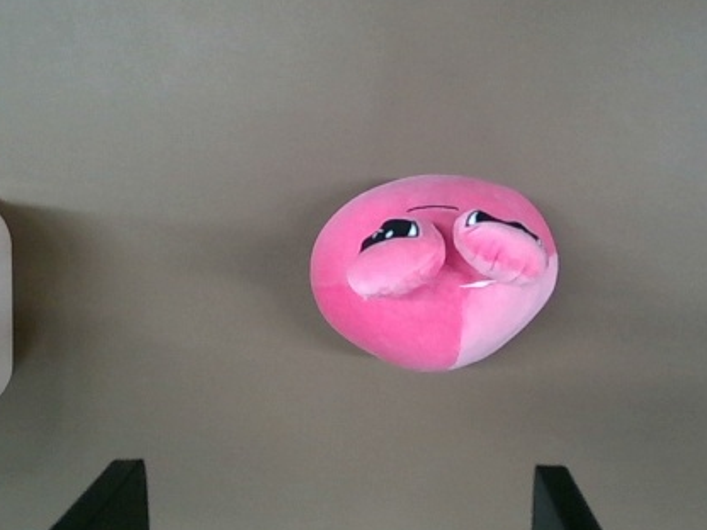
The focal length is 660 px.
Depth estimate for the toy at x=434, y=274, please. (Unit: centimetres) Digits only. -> 38.9
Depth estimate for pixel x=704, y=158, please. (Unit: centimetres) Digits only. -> 53.5
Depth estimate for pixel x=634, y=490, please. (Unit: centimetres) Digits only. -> 59.6
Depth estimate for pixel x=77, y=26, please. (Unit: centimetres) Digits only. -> 55.5
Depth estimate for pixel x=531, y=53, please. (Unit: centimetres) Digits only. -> 53.1
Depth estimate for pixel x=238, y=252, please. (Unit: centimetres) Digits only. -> 58.2
